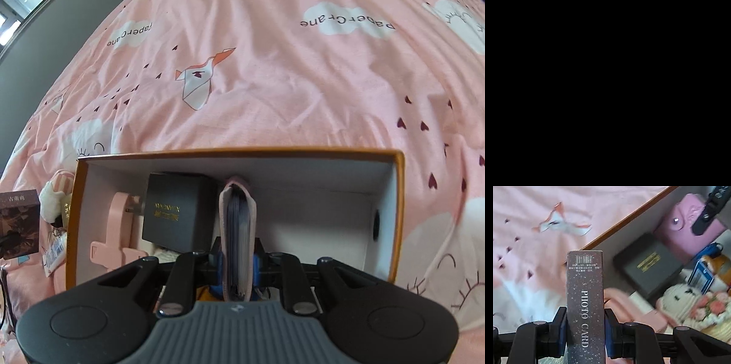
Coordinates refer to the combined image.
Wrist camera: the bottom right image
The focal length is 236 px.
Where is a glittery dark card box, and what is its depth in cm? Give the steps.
Location: (585, 315)
Opposite edges: (566, 315), (604, 314)
Span in the image = √((604 − 566)² + (315 − 314)²) = 38 px
True span ≈ 2.2 cm
Depth = focal length × true span ÷ span in the image = 236 × 2.2 ÷ 38 = 13.7 cm
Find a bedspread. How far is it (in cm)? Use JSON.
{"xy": [497, 204], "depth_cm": 54.2}
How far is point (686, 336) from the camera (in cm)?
8.5
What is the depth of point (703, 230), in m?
0.288
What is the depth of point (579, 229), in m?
0.446
